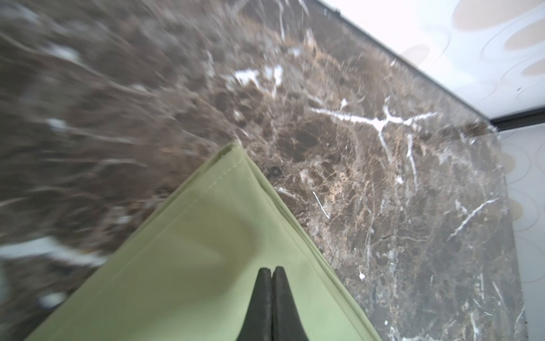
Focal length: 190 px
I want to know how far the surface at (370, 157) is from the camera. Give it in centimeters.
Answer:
I'd estimate 20.3 centimeters.
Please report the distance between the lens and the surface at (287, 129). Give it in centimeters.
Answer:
It's about 15.4 centimeters away.
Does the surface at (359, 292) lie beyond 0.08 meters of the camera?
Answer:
yes
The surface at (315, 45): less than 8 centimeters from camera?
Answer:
no
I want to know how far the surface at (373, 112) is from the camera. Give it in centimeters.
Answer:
It's 21.5 centimeters away.
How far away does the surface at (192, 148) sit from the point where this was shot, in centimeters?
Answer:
It's 11.7 centimeters away.
